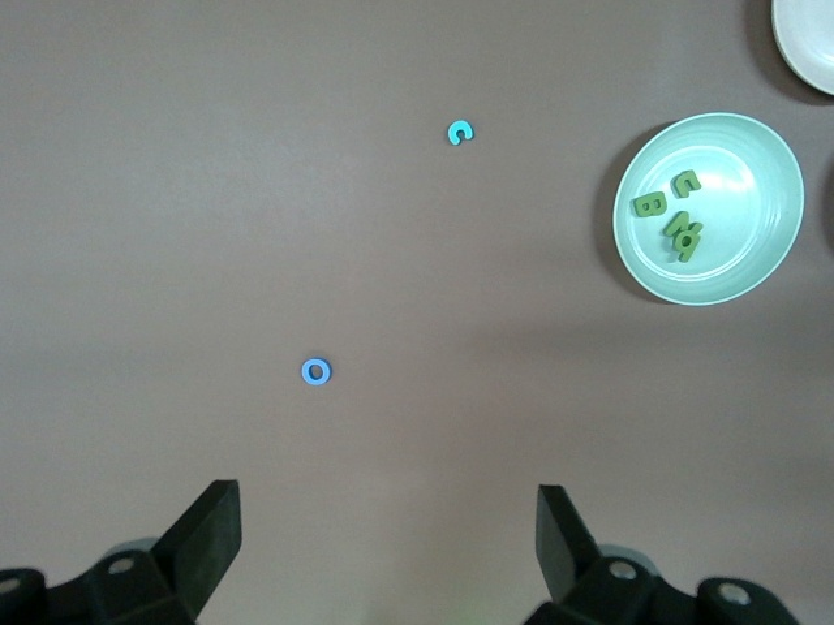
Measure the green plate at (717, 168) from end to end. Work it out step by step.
Real size ~ 19.7 cm
Endpoints: (637, 279), (780, 137)
Size in pixels = sqrt((780 - 637)**2 + (279 - 137)**2) = 202 px
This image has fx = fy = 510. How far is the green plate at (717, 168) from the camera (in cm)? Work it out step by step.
Depth = focal length * real size / size in pixels = 510 * 19.7 / 202 = 49.7 cm
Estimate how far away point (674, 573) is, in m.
0.646
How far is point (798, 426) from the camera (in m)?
0.602
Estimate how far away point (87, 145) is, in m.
0.544
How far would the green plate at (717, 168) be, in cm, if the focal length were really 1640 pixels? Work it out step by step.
Depth = focal length * real size / size in pixels = 1640 * 19.7 / 202 = 159.9 cm
